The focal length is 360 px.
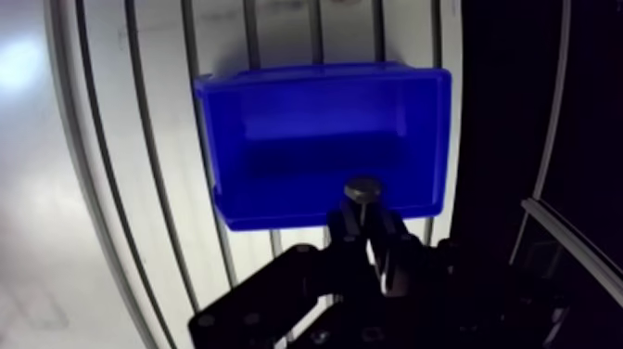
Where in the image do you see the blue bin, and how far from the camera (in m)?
(306, 121), 0.286 m

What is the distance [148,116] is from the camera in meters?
0.29

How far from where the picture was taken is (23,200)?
29.8 centimetres

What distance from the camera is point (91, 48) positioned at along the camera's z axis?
255mm

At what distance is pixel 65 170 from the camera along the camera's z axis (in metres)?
0.29

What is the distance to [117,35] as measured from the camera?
0.25m

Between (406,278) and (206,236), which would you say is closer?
(406,278)

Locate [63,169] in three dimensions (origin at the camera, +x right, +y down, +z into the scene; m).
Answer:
(-0.224, -0.008, 0.287)

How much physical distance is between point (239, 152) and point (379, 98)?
4.79 inches

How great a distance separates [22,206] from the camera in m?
0.30

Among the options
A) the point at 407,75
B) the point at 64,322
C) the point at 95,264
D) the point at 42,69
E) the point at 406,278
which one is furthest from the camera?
the point at 64,322

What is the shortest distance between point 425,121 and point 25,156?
1.203 ft

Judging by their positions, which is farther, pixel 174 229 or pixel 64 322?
pixel 64 322

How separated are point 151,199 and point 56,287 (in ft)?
0.64

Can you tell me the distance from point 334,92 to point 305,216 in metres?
0.10

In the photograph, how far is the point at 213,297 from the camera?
360 mm

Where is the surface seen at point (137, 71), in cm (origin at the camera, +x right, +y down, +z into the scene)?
(-13.6, -9.0, 26.9)

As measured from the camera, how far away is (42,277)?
1.112 feet
